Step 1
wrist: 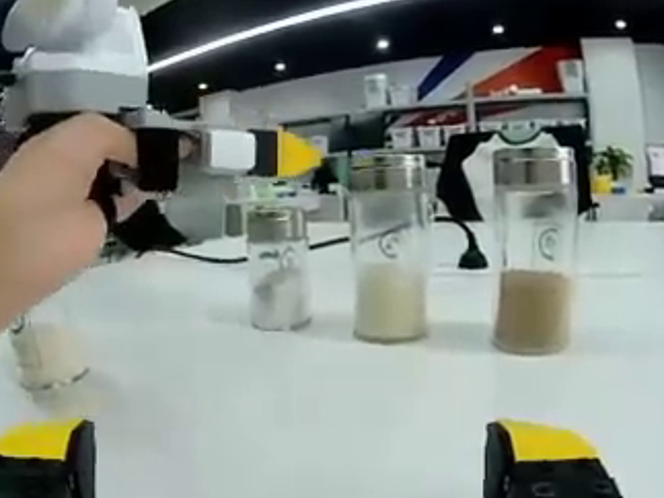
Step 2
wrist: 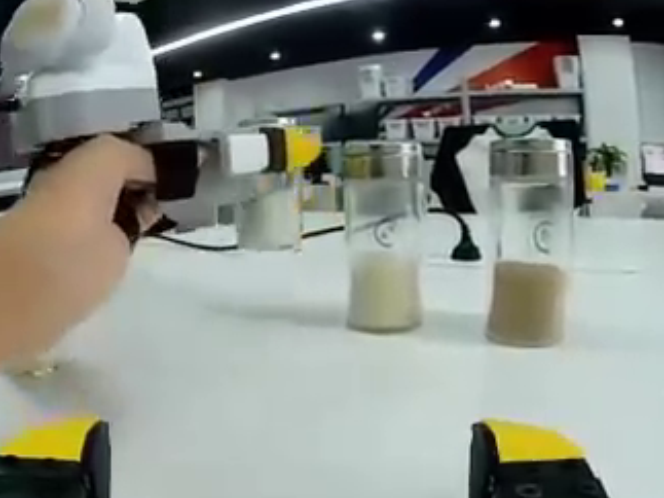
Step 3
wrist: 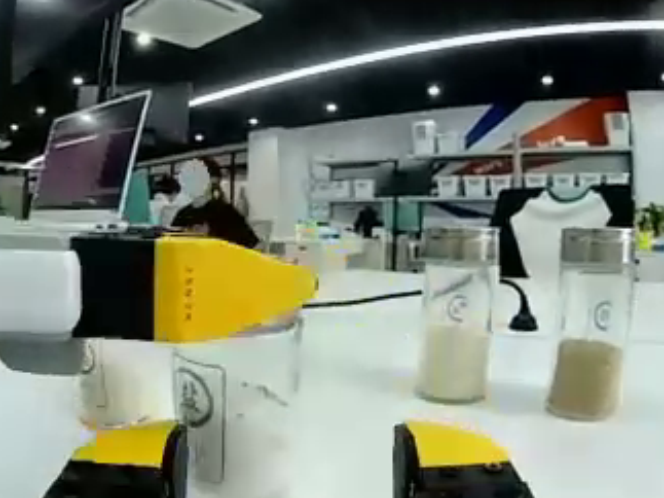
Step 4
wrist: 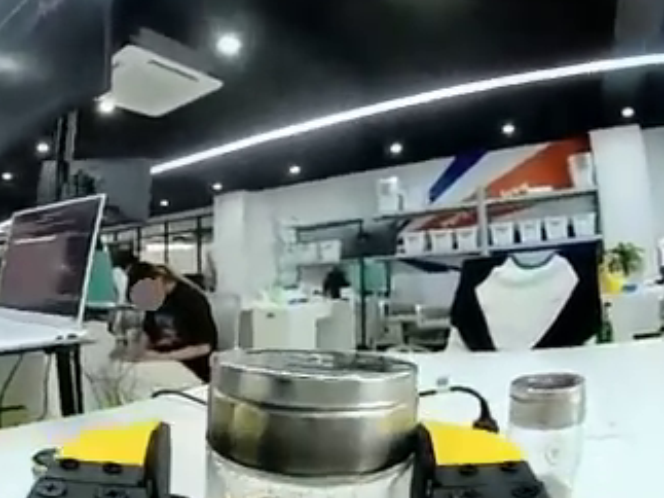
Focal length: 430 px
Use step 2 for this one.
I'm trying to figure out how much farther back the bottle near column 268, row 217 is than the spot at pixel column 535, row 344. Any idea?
Roughly 1.7 inches farther from the camera.
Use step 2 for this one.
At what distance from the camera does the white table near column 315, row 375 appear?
I'd say 8.7 inches.
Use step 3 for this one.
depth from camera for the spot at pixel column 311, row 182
About 231.4 inches from the camera.
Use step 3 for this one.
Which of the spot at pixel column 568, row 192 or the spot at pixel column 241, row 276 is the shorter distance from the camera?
The spot at pixel column 241, row 276 is closest.
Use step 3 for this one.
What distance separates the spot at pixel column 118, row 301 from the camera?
Somewhere near 3.4 inches.
